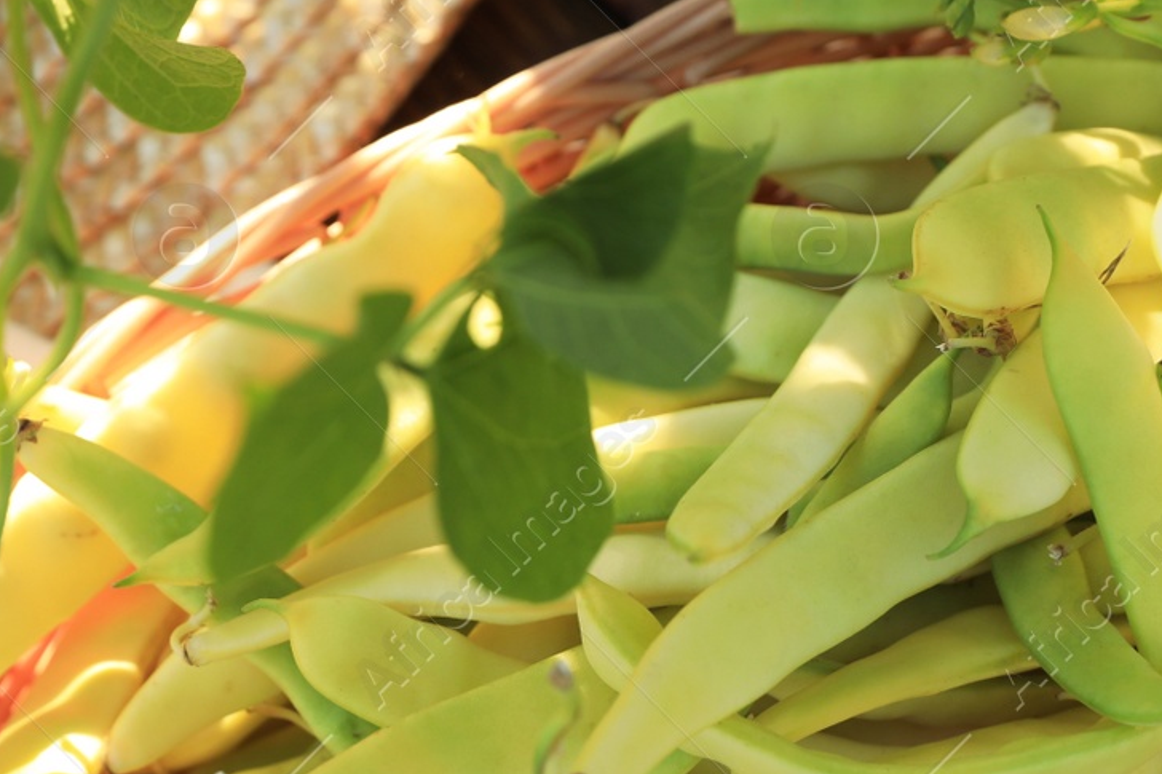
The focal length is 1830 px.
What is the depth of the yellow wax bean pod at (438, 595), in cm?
44.9
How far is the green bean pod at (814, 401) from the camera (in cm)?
43.6
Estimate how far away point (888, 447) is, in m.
0.44
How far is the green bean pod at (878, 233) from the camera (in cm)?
47.3
